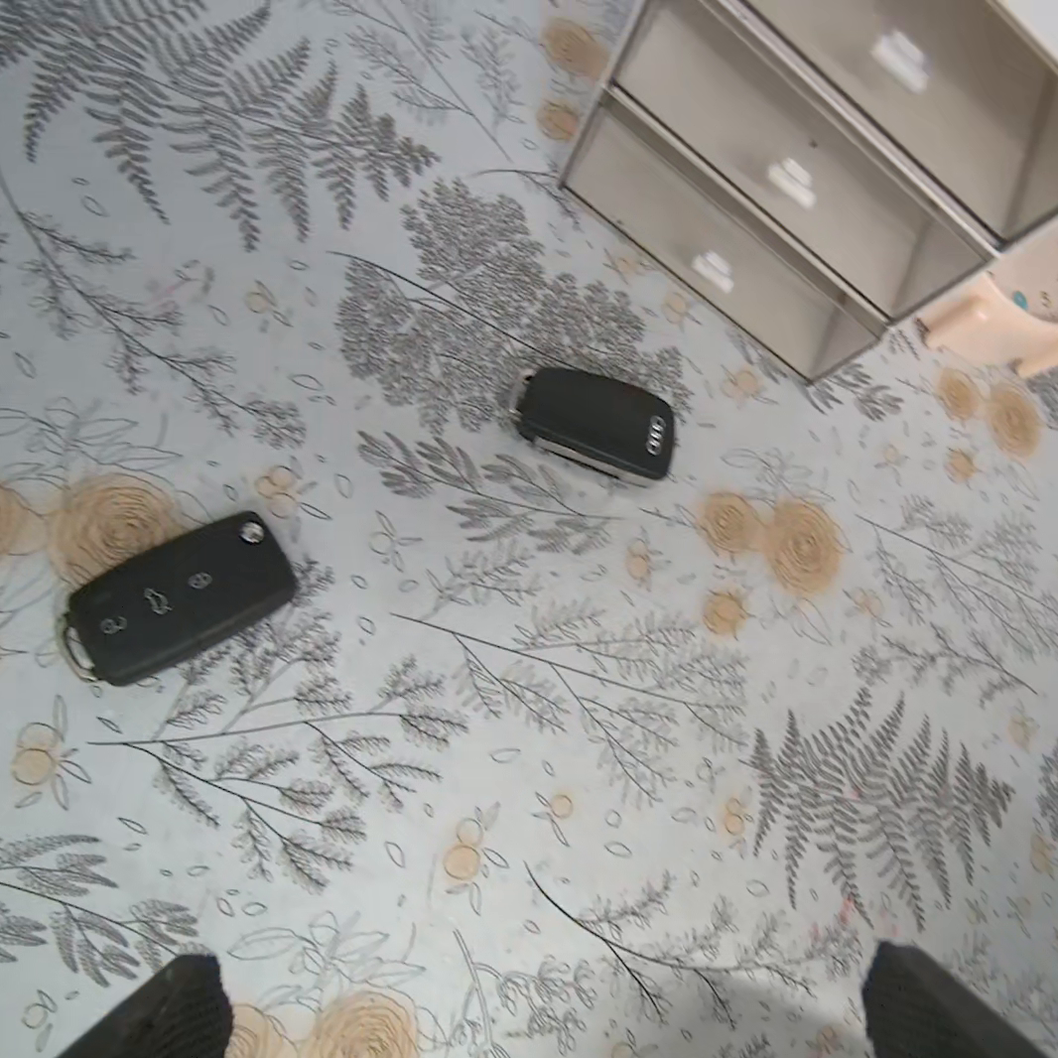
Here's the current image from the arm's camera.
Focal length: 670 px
If the flip key near (179, 597) rolls and bumps the Audi key near (598, 424), does the Audi key near (598, 424) get pushed right or left as the camera sees it?

right

To put the flip key near (179, 597) at the image centre by turning the camera, should the camera turn right or left?

left

